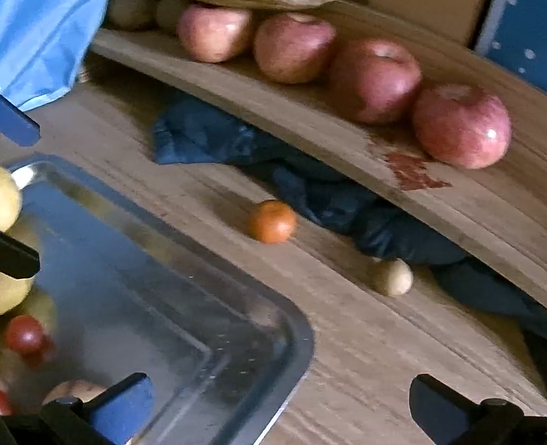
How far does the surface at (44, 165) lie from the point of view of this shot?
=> 313 mm
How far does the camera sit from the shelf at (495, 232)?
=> 227 mm
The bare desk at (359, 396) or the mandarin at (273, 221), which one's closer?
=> the bare desk
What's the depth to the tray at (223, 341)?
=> 234 mm
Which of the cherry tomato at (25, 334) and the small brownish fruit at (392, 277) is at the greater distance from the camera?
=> the small brownish fruit
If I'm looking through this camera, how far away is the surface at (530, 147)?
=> 256 mm
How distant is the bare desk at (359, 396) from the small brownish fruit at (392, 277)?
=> 79 mm
